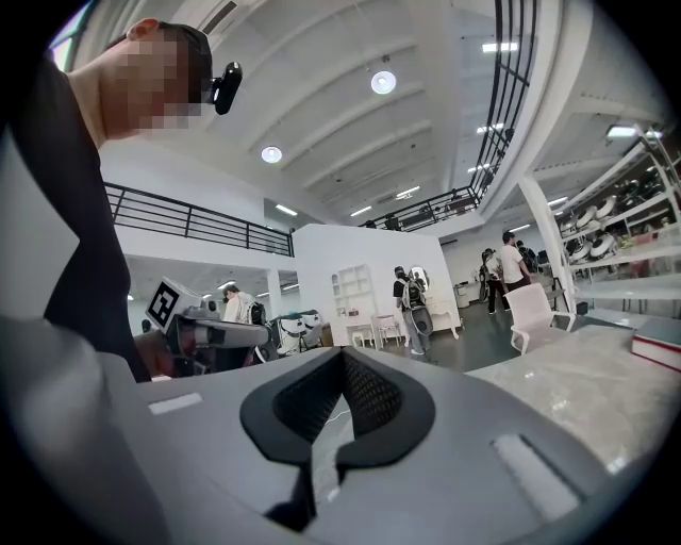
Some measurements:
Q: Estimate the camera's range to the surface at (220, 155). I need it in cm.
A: 349.9 cm
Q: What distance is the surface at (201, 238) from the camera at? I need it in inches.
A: 115.8 in
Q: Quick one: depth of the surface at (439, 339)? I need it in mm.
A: 2725 mm
